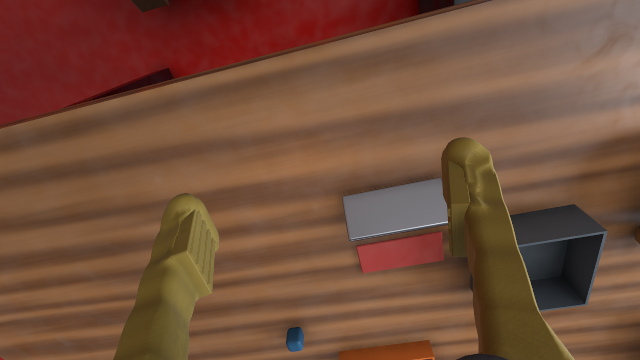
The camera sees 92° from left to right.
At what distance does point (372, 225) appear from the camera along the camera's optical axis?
33.8cm

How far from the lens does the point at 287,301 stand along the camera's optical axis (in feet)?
1.512

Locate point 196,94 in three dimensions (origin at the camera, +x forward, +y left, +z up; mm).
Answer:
(310, 124, 86)

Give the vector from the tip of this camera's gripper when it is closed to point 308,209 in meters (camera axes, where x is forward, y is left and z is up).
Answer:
(0.242, 0.014, -0.030)

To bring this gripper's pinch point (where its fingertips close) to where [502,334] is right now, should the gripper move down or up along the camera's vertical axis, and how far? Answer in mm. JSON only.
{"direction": "down", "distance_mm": 23}

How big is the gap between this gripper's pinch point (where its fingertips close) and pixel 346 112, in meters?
0.198

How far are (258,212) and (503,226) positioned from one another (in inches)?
12.80

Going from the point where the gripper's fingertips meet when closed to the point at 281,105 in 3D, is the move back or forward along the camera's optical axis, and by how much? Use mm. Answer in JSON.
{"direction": "forward", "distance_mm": 178}

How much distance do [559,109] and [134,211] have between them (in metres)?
0.490

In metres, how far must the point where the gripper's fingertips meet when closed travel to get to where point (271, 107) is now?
0.203

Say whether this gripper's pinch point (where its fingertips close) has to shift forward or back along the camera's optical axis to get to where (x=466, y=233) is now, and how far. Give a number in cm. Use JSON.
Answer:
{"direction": "back", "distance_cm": 4.3}

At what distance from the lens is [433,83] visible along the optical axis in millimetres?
301

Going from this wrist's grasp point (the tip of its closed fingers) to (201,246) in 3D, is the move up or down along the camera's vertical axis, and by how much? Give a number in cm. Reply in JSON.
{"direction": "down", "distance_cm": 1.9}

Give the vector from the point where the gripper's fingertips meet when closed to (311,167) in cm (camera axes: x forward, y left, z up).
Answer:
(21.3, 1.0, 2.0)

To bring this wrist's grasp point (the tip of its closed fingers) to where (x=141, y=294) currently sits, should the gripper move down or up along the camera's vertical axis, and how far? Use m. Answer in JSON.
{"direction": "down", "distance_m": 0.028}

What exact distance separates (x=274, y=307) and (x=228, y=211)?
183 mm

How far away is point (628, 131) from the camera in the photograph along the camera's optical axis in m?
0.322

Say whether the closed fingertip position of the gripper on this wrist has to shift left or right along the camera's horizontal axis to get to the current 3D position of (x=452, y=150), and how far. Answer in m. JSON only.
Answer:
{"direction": "right", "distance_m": 0.048}

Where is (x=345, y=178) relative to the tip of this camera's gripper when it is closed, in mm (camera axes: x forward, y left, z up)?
(219, -29, 8)

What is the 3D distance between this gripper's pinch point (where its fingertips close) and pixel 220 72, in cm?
21.9
